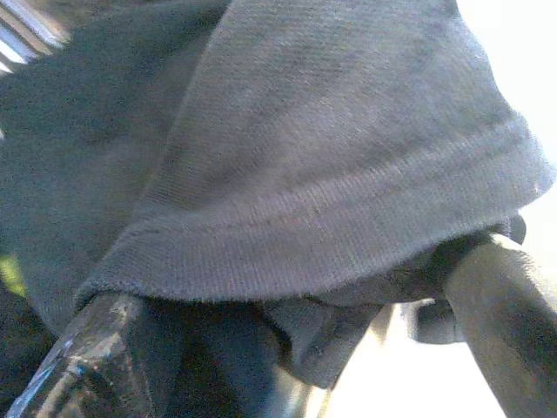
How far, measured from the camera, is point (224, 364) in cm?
9.3

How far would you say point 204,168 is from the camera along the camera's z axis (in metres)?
0.078

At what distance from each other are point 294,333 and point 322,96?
0.220 ft

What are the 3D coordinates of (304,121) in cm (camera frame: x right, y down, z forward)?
(0.4, -1.8, 7.2)

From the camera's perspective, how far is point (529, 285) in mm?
61

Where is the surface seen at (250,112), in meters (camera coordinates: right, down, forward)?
(-0.007, -0.020, 0.074)

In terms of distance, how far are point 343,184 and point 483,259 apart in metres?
0.033

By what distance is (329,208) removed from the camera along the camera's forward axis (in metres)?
0.066

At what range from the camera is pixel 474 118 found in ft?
0.231

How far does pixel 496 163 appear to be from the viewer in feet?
0.228

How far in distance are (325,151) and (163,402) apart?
0.059m

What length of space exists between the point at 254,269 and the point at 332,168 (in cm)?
2.4

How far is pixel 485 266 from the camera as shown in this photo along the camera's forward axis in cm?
7.1

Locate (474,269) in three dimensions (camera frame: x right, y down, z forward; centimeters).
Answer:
(4.0, 1.2, 7.3)

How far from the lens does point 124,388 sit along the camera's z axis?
0.059m

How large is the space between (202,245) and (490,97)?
6.5 cm

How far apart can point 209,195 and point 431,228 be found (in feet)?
0.149

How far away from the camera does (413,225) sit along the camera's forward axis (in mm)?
65
